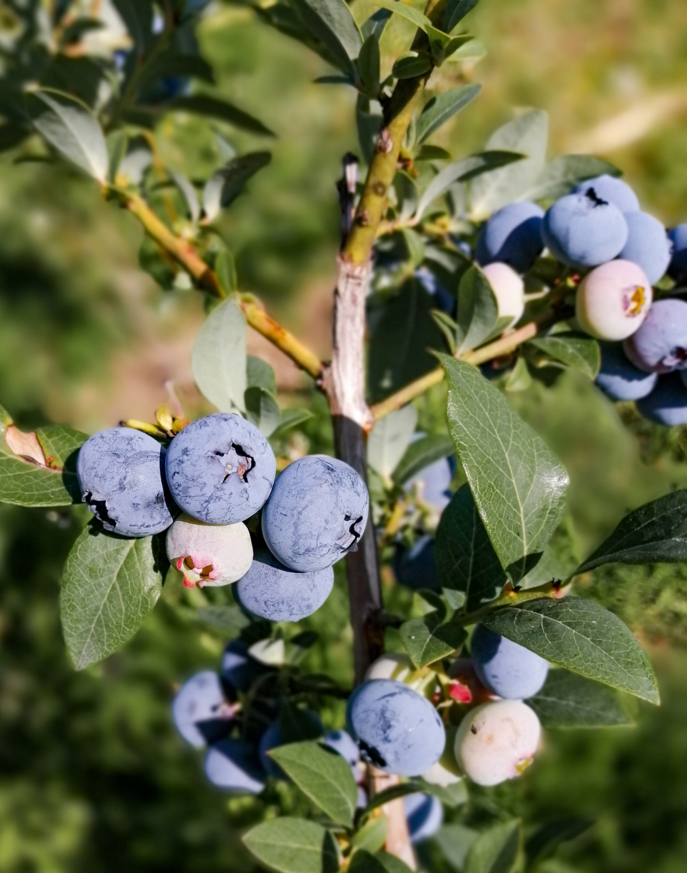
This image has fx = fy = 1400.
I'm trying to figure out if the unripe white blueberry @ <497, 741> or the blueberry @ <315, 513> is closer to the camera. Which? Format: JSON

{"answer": "blueberry"}

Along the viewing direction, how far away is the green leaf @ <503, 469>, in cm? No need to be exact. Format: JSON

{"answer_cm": 20}

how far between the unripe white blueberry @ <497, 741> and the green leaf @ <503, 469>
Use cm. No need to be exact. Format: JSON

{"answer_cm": 4}

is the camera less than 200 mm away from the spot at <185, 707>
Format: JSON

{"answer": false}

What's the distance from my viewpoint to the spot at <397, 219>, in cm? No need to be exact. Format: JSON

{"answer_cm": 24}

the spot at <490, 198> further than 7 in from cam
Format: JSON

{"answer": true}

